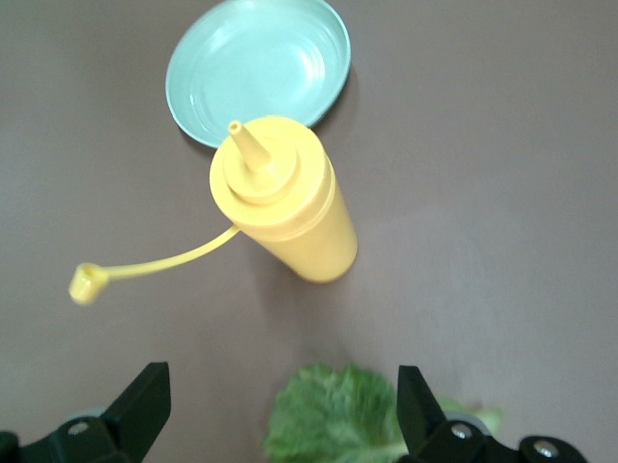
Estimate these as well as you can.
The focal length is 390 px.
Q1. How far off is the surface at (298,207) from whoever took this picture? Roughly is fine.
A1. About 7 inches from the camera.

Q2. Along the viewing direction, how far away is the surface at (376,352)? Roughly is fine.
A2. Its depth is about 12 inches.

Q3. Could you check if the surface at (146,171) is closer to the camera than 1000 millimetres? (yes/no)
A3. Yes

